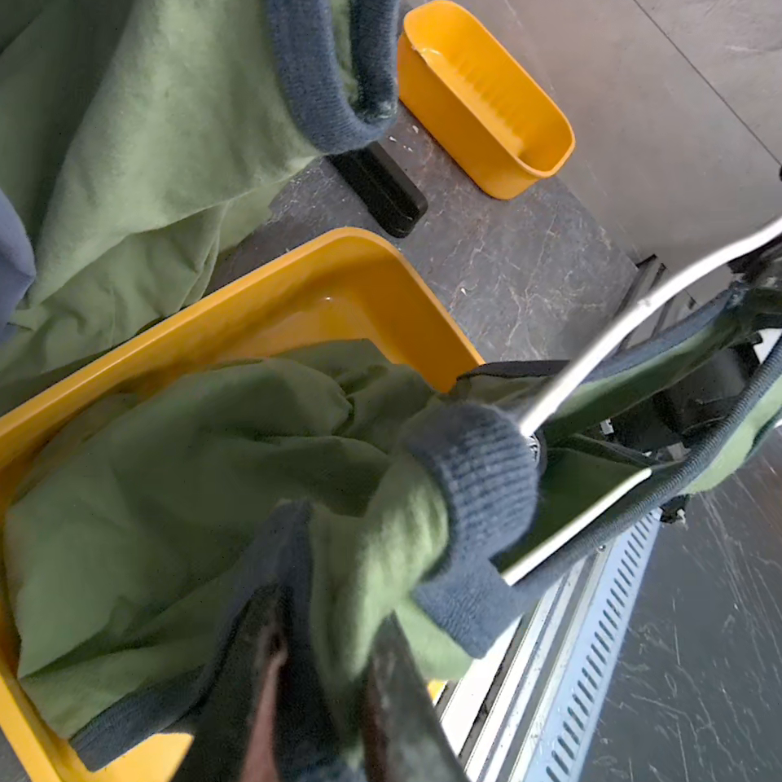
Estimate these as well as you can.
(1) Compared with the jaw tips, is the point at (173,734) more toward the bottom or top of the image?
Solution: bottom
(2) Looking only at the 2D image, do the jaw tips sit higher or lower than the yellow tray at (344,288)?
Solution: lower
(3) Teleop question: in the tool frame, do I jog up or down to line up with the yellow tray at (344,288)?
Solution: down
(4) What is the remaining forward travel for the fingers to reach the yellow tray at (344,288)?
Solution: 36.3 centimeters
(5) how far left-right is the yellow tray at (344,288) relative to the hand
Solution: right by 2.2 centimeters
